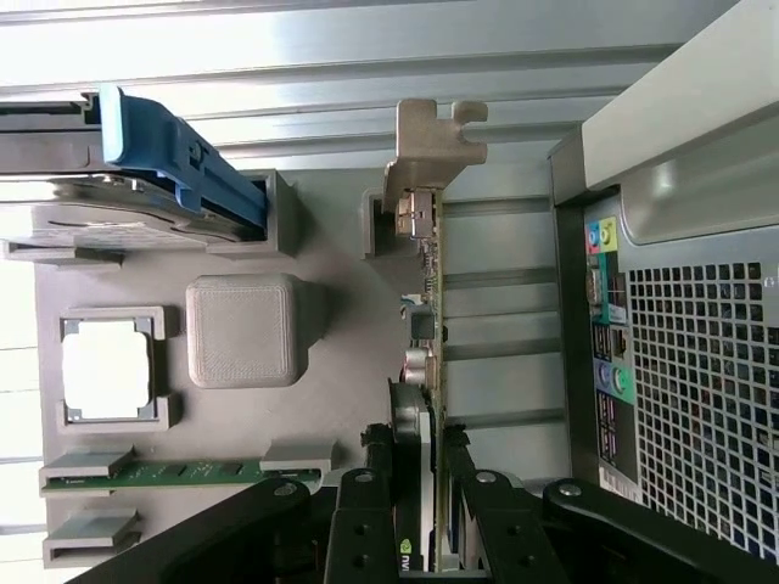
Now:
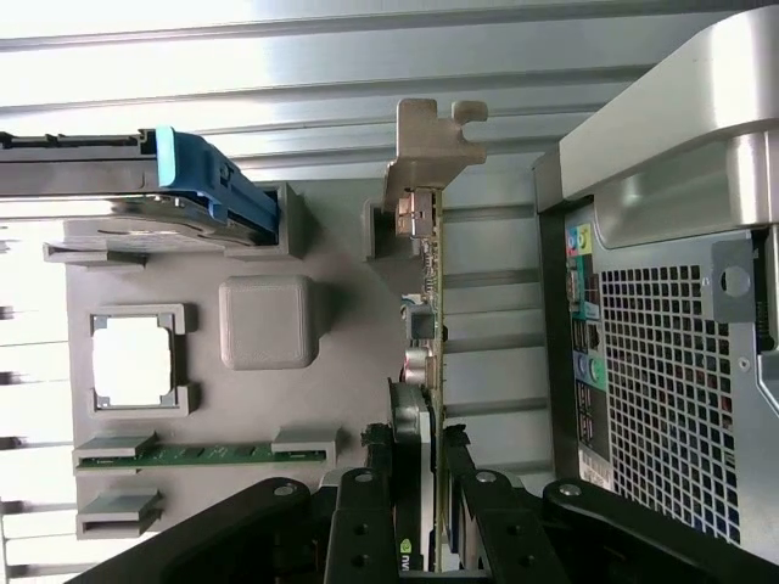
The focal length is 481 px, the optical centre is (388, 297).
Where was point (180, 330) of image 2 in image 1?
[160, 335]
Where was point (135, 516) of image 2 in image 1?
[109, 542]
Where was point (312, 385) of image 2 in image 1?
[305, 395]
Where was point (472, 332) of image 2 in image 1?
[478, 337]
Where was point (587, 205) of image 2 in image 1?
[611, 196]
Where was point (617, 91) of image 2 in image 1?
[640, 74]
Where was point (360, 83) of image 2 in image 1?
[359, 64]
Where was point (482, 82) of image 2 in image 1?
[492, 63]
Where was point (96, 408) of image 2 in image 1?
[67, 421]
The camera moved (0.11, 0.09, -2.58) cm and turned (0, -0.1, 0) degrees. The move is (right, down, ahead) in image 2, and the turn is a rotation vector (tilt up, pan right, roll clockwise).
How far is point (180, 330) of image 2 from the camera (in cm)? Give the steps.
In image 1: (160, 335)
Lens distortion: small
Without the rotation = (160, 335) rotated by (0, 0.1, 0) degrees = (161, 335)
Shift in x = 161 − 180 = -19 px
Pixels from centre = 161 − 388 = -227 px
Depth = (focal length × move right − pixels from centre × move ahead) / shift = (481 × 0.11 − (-227) × (-2.58)) / (-19) = (52.91 − 585.66) / (-19) = -532.75 / (-19) = 28.0 cm
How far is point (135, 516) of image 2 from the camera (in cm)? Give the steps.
In image 1: (109, 542)
Lens distortion: small
Without the rotation = (109, 542) rotated by (0, 0.1, 0) degrees = (110, 542)
Shift in y = 542 − 516 = 26 px
Pixels from centre = 542 − 297 = 245 px
Depth = (focal length × move down − pixels from centre × move ahead) / shift = (481 × 0.09 − 245 × (-2.58)) / 26 = (43.29 − (-632.1)) / 26 = 675.39 / 26 = 26.0 cm
